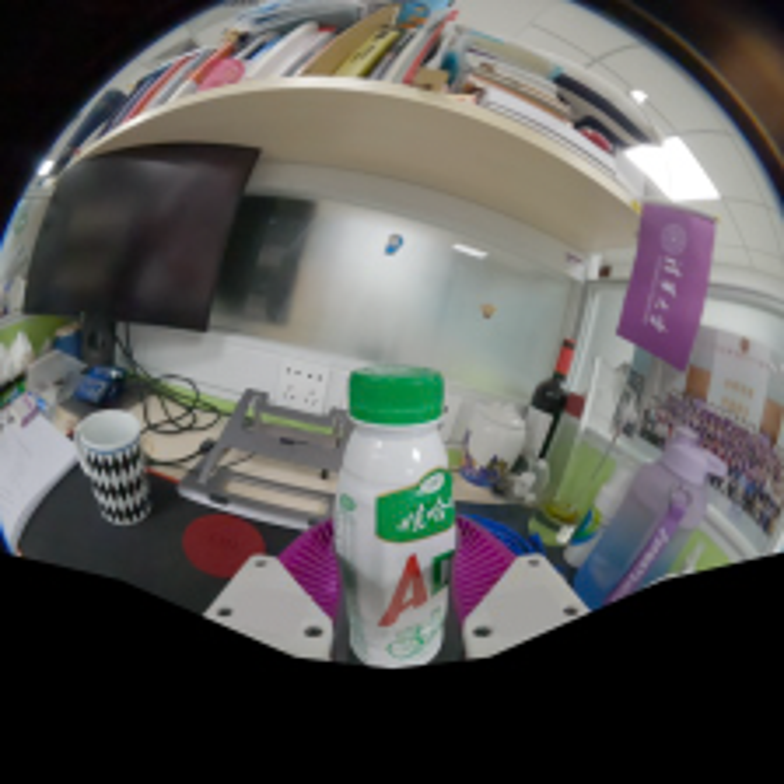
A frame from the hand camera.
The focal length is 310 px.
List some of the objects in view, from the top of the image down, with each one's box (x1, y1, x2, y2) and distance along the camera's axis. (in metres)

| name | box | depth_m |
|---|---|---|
| wine bottle | [525, 340, 574, 458] | 0.485 |
| white power outlet | [273, 360, 329, 413] | 0.493 |
| gray laptop stand | [178, 388, 354, 528] | 0.372 |
| white power outlet | [438, 392, 462, 441] | 0.537 |
| red round coaster | [182, 514, 266, 578] | 0.237 |

